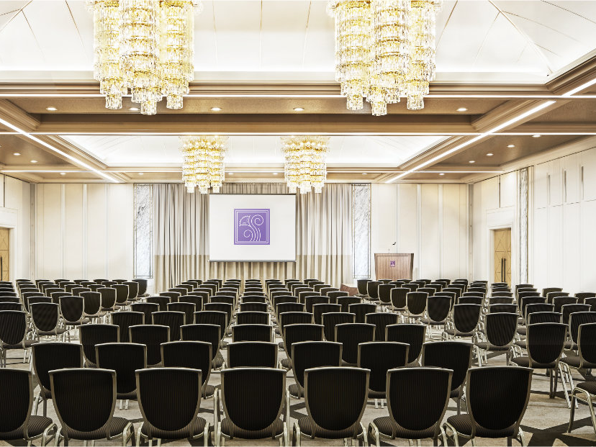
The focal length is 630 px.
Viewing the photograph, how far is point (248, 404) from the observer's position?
3.90 metres

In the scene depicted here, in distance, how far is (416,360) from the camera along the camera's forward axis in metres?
6.15

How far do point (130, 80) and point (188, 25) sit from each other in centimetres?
79

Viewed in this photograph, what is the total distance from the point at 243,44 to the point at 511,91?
12.5 ft

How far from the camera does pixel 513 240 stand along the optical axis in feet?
59.0

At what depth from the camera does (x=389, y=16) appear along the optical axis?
5.44 meters

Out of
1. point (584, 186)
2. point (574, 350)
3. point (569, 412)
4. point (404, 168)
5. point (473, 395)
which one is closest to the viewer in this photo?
point (473, 395)

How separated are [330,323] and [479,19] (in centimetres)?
434

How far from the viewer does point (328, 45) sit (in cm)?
860

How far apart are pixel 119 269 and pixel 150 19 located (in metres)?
15.9

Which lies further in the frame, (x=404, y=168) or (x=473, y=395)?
(x=404, y=168)

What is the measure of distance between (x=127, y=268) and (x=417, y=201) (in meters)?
9.84

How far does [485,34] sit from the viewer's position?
27.8ft

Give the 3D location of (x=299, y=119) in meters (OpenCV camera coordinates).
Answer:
(0.02, -1.87, 11.36)

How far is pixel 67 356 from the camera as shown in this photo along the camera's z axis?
480 cm

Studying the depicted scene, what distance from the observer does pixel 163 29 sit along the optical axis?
19.8 feet

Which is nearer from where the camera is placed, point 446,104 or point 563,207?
point 446,104

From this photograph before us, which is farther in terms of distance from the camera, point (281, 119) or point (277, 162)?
point (277, 162)

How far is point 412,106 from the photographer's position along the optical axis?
680 cm

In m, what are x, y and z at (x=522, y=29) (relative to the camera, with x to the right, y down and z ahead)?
(2.86, -2.49, 8.31)

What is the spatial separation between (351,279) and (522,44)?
13.2 m

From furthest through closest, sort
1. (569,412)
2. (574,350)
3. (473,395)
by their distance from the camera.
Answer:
(574,350), (569,412), (473,395)

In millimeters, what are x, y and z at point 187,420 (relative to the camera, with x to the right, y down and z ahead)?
(-693, 1229, 3897)
